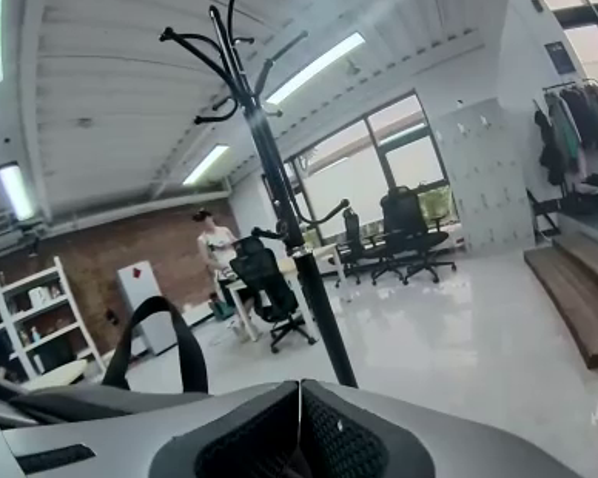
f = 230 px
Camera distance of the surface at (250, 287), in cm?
Roughly 214.7 centimeters.

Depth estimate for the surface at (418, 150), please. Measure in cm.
Roughly 328.7 centimeters.

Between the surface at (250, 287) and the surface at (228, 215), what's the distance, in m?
Roughly 3.547 meters.

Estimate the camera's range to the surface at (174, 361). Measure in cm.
Roughly 266.9 centimeters.

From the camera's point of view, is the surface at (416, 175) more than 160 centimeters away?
Yes.

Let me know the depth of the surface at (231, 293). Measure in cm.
Roughly 249.8 centimeters.

